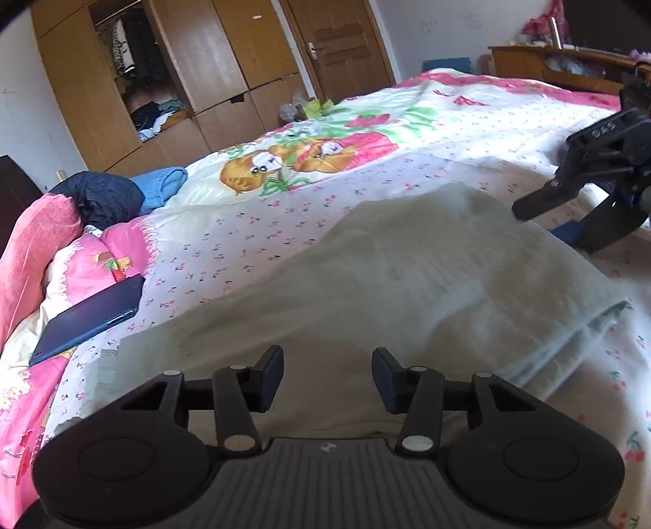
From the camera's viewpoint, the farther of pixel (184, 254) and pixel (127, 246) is pixel (127, 246).
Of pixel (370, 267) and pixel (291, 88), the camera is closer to pixel (370, 267).
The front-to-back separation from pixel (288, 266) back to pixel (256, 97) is 153 cm.
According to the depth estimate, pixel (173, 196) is 71 cm from the camera.
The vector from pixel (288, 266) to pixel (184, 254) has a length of 21 cm.
